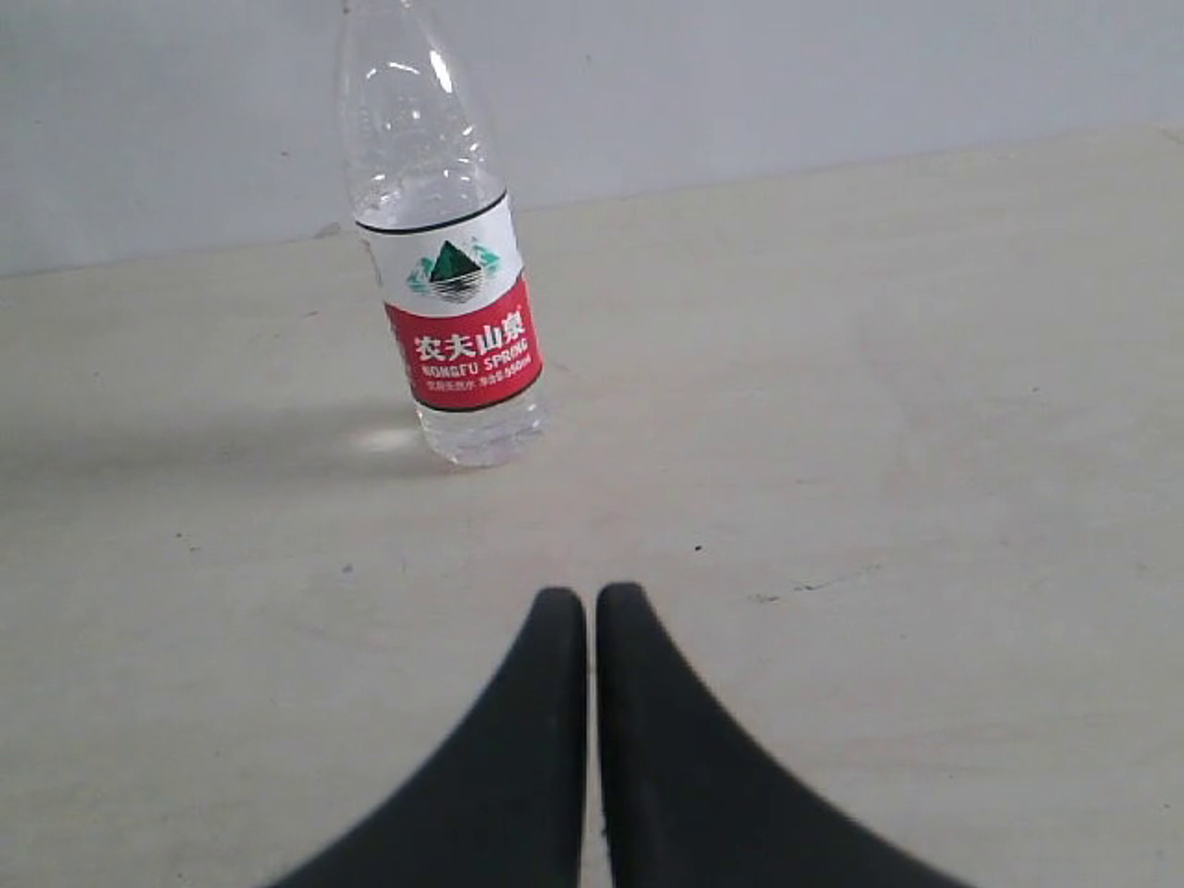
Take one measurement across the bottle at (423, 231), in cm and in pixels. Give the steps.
Real size: about 6.1 cm
Edge pixels: (365, 244), (510, 213)
Size in pixels = sqrt((510 - 365)^2 + (244 - 213)^2) = 148 px
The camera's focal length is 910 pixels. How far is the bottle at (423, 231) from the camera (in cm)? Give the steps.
Distance from the camera = focal length * real size / size in pixels = 910 * 6.1 / 148 = 37.5 cm
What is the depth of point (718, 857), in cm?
6.3
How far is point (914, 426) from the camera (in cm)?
42.9
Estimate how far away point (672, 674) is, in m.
0.09
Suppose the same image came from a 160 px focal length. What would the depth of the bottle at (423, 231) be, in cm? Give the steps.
Distance from the camera = focal length * real size / size in pixels = 160 * 6.1 / 148 = 6.6 cm
